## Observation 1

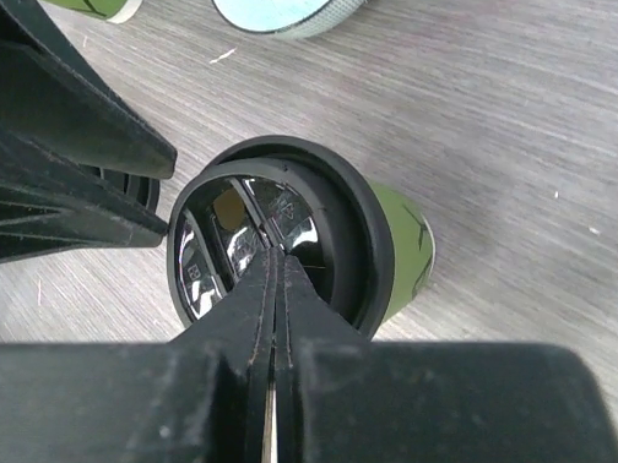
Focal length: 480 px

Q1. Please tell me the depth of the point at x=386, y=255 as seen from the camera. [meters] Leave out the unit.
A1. 0.151

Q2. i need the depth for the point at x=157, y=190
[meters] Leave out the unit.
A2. 0.365

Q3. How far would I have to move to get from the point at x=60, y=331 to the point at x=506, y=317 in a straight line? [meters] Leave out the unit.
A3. 0.376

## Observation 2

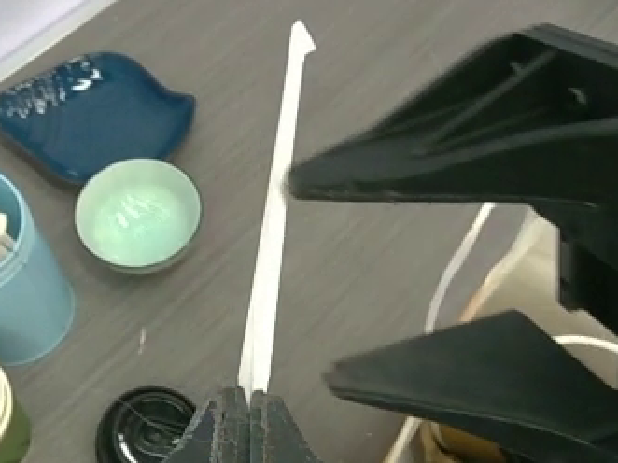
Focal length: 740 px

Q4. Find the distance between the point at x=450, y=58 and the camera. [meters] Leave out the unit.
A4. 0.825

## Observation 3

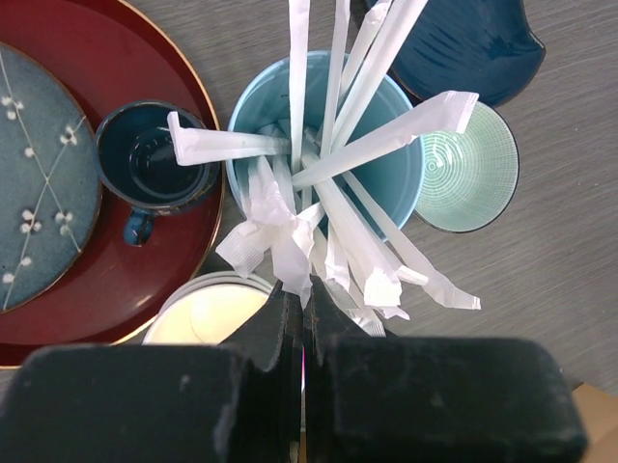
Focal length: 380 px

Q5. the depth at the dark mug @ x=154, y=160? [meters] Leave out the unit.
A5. 0.311

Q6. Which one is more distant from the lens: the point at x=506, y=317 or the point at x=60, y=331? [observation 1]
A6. point at x=60, y=331

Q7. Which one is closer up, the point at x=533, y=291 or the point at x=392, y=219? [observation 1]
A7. point at x=392, y=219

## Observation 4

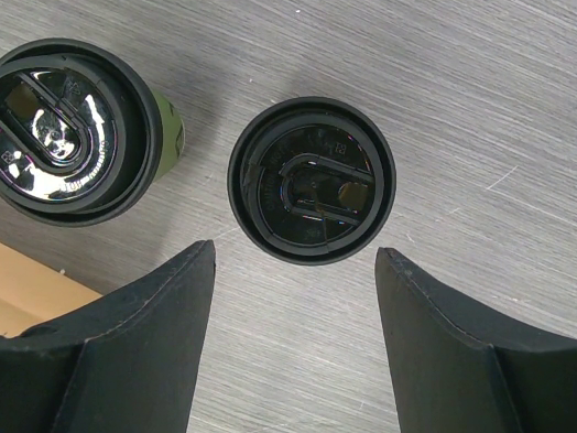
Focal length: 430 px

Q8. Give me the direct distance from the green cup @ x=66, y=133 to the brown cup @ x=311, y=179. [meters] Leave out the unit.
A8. 0.115

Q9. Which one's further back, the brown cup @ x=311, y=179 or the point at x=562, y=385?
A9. brown cup @ x=311, y=179

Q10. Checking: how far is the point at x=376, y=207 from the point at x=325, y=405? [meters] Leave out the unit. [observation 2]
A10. 0.206

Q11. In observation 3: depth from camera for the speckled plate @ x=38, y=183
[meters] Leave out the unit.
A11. 0.292

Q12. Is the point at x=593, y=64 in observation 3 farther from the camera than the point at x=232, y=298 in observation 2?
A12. No.

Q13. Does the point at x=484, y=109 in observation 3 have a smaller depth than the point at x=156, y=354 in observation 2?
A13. Yes.

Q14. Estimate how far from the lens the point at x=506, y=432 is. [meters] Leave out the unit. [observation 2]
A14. 0.219

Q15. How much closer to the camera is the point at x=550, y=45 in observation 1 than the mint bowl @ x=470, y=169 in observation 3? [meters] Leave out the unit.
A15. 0.120

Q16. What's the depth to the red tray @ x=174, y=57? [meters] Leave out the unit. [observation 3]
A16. 0.303

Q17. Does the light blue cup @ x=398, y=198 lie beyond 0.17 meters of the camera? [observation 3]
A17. Yes.

